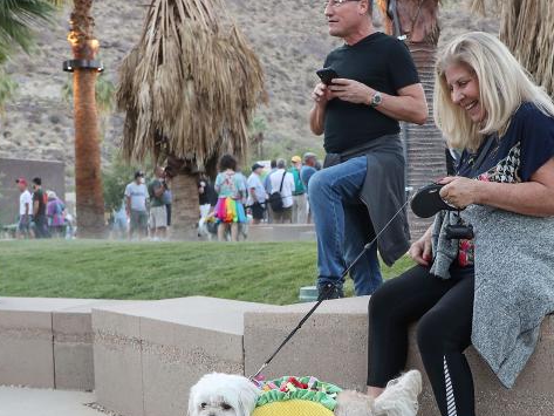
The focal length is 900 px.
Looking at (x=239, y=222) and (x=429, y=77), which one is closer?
(x=429, y=77)

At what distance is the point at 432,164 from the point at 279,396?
23.7 feet

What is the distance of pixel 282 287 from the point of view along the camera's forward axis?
7.68m

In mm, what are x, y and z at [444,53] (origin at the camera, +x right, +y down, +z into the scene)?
(695, -639, 3752)

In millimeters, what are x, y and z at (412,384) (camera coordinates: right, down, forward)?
(499, 649, 3267)

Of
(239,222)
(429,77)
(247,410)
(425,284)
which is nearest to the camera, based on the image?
(247,410)

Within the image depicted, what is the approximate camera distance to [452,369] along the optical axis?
3551 millimetres

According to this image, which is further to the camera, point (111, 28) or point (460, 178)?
point (111, 28)

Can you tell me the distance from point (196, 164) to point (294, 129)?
1970 inches

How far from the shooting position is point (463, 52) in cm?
366

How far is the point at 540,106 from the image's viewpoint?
359 cm

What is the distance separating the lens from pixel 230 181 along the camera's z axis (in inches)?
616

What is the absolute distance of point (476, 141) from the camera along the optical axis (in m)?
3.87

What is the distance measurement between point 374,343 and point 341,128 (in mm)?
1451

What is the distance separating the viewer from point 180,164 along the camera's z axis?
17825mm

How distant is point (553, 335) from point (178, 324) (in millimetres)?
2153

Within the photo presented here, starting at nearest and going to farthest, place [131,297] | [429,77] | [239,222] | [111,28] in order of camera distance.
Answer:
[131,297], [429,77], [239,222], [111,28]

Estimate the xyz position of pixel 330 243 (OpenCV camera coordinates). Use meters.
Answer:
(0.29, 0.19, 4.80)

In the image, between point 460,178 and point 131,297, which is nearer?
point 460,178

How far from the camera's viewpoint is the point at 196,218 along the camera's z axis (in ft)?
59.7

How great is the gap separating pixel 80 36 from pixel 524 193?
18.3 m

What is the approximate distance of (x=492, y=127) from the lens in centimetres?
361

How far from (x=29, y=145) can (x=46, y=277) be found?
171ft
